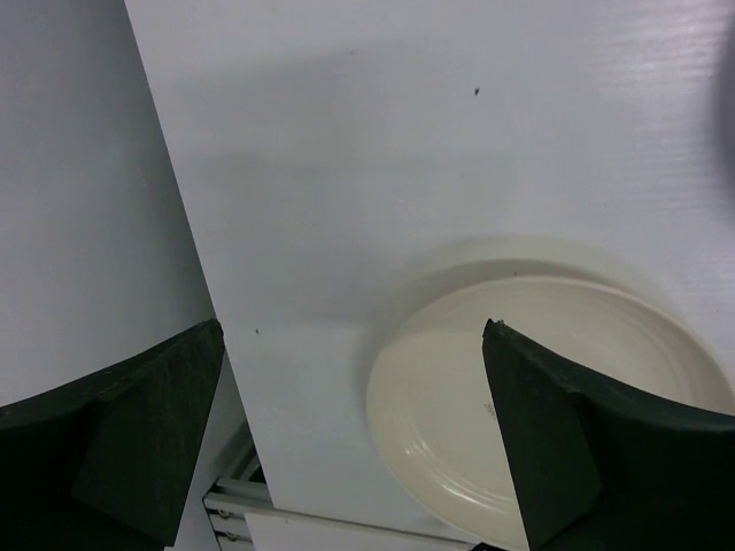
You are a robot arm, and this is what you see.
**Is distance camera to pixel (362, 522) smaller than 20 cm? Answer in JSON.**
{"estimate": false}

